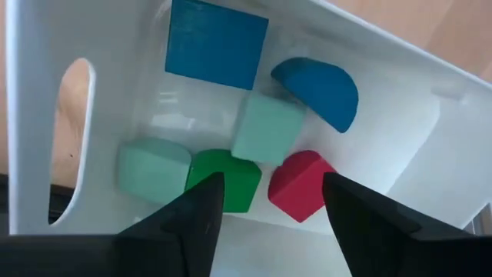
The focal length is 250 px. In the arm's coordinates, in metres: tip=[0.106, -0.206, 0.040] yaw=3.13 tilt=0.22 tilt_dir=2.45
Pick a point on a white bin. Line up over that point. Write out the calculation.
White bin: at (412, 150)
Where the gripper would land: (258, 153)
Error right in the image ≈ 0.111 m
Error up in the image ≈ -0.017 m
Image right, in the arm's axes = (cos(yaw), sin(yaw)) = (cos(3.13), sin(3.13)) = (-1.000, 0.012)
Image up, in the arm's axes = (-sin(yaw), cos(yaw)) = (-0.012, -1.000)
Move = error right × image right + error up × image up = 0.111 × (-1.000, 0.012) + (-0.017) × (-0.012, -1.000) = (-0.111, 0.018) m
New position = tip + move = (0.106, -0.206) + (-0.111, 0.018) = (-0.005, -0.188) m
Length of the move = √((-0.111)² + 0.018²) = 0.112 m
Lined up to begin with (within 0.02 m)? 0.112 ≥ 0.02, so no
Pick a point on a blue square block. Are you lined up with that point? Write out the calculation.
Blue square block: at (216, 33)
Where the gripper would land: (258, 153)
Error right in the image ≈ -0.019 m
Error up in the image ≈ 0.060 m
Image right, in the arm's axes = (cos(yaw), sin(yaw)) = (cos(3.13), sin(3.13)) = (-1.000, 0.012)
Image up, in the arm's axes = (-sin(yaw), cos(yaw)) = (-0.012, -1.000)
Move = error right × image right + error up × image up = -0.019 × (-1.000, 0.012) + 0.060 × (-0.012, -1.000) = (0.018, -0.060) m
New position = tip + move = (0.106, -0.206) + (0.018, -0.060) = (0.124, -0.266) m
Length of the move = √(0.018² + (-0.060)²) = 0.063 m
Lined up (within 0.02 m)? 0.063 ≥ 0.02, so no
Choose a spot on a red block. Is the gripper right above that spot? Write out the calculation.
Red block: at (296, 181)
Where the gripper would land: (258, 153)
Error right in the image ≈ 0.021 m
Error up in the image ≈ -0.017 m
Image right, in the arm's axes = (cos(yaw), sin(yaw)) = (cos(3.13), sin(3.13)) = (-1.000, 0.012)
Image up, in the arm's axes = (-sin(yaw), cos(yaw)) = (-0.012, -1.000)
Move = error right × image right + error up × image up = 0.021 × (-1.000, 0.012) + (-0.017) × (-0.012, -1.000) = (-0.021, 0.017) m
New position = tip + move = (0.106, -0.206) + (-0.021, 0.017) = (0.085, -0.189) m
Length of the move = √((-0.021)² + 0.017²) = 0.027 m
Lined up (within 0.02 m)? 0.027 ≥ 0.02, so no
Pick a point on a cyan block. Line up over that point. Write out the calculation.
Cyan block: at (154, 160)
Where the gripper would land: (258, 153)
Error right in the image ≈ -0.054 m
Error up in the image ≈ -0.002 m
Image right, in the arm's axes = (cos(yaw), sin(yaw)) = (cos(3.13), sin(3.13)) = (-1.000, 0.012)
Image up, in the arm's axes = (-sin(yaw), cos(yaw)) = (-0.012, -1.000)
Move = error right × image right + error up × image up = -0.054 × (-1.000, 0.012) + (-0.002) × (-0.012, -1.000) = (0.054, 0.001) m
New position = tip + move = (0.106, -0.206) + (0.054, 0.001) = (0.160, -0.205) m
Length of the move = √(0.054² + 0.001²) = 0.054 m
Lined up to begin with (within 0.02 m)? 0.054 ≥ 0.02, so no
